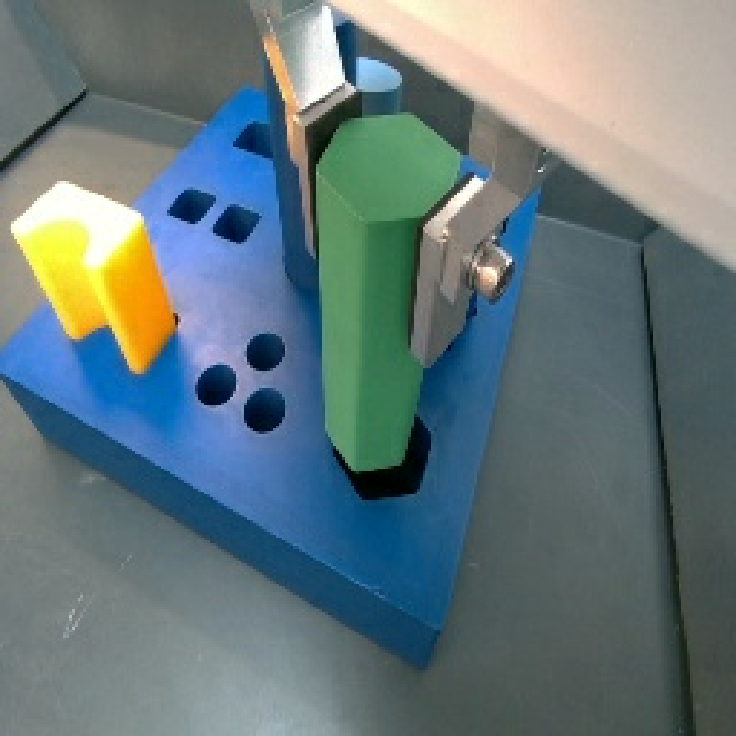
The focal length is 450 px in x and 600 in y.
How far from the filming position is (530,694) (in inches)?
7.77

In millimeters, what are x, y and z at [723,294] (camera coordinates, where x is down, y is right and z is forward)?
(-32, 215, 263)

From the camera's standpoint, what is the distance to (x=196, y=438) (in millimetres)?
198

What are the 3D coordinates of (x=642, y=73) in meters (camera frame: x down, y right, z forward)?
(-0.029, 0.037, 0.058)

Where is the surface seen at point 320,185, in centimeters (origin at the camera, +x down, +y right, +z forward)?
(-3.8, -1.1, 12.4)

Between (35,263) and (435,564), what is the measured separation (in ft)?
0.64

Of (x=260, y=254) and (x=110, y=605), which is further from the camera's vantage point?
(x=260, y=254)

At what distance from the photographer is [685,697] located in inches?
7.80

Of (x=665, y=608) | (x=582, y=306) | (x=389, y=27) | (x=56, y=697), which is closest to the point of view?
(x=389, y=27)

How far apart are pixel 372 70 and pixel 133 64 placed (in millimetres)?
276

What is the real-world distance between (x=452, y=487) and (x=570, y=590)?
84mm

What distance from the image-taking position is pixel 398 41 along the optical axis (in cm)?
8.5

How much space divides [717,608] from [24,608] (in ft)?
1.05

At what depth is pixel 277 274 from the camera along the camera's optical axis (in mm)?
249

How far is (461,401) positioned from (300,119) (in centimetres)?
12.3

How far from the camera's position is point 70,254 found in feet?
0.66

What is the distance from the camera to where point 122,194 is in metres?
0.36

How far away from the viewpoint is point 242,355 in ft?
0.73

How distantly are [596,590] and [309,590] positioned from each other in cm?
14.1

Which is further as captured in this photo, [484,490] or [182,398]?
[484,490]

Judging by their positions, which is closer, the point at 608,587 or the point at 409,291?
the point at 409,291

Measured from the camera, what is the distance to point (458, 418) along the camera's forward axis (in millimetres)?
206

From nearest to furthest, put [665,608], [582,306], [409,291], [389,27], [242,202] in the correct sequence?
[389,27] → [409,291] → [665,608] → [242,202] → [582,306]
